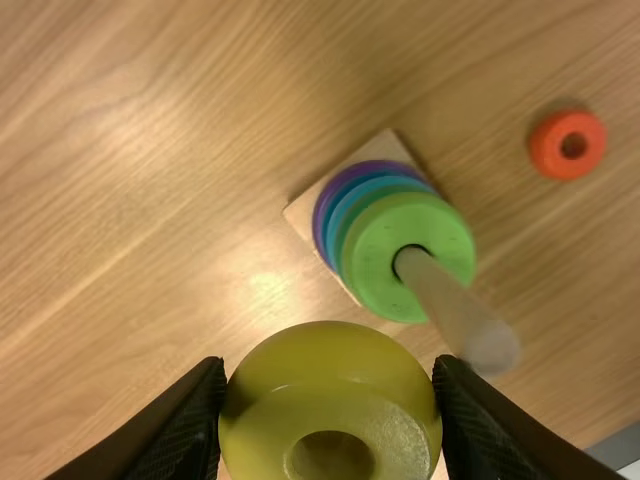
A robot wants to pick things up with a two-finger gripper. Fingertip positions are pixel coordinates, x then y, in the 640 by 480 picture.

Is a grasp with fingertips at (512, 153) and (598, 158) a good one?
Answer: Yes

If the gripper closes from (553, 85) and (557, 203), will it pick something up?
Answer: Yes

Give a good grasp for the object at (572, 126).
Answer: [[549, 194], [566, 95]]

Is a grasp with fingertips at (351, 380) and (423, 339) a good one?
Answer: No

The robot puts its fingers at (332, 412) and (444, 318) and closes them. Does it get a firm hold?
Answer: No

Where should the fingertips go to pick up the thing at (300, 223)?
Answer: [[375, 342], [506, 234]]

